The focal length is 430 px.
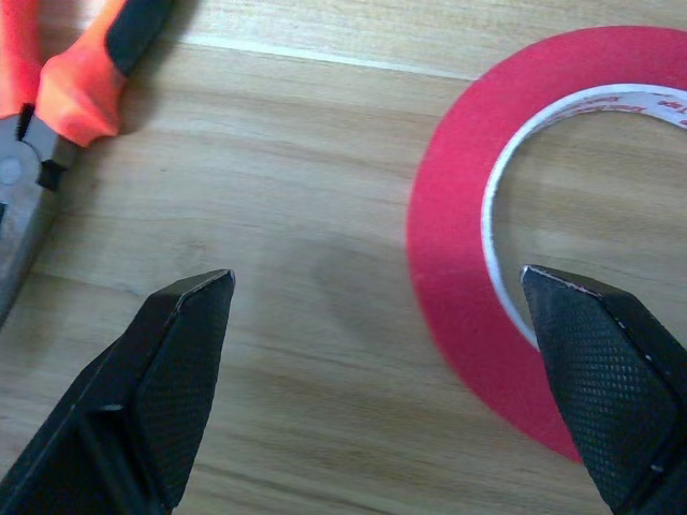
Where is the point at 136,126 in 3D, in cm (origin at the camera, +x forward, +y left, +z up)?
(13.1, 6.3, 4.1)

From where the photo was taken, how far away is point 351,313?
122 mm

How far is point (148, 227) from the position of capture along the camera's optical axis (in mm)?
127

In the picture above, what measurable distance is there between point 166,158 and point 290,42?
5.4cm

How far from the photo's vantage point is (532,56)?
0.121 meters

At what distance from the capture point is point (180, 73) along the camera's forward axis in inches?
5.26

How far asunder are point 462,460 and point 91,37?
6.17 inches

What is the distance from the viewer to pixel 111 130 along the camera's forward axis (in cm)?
12.4

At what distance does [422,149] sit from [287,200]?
44mm

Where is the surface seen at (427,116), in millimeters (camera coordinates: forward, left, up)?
(130, -28, 43)

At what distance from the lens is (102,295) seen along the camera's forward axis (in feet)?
0.410

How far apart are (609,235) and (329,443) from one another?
0.328 ft

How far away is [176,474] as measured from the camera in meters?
0.069

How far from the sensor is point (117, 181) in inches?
5.08

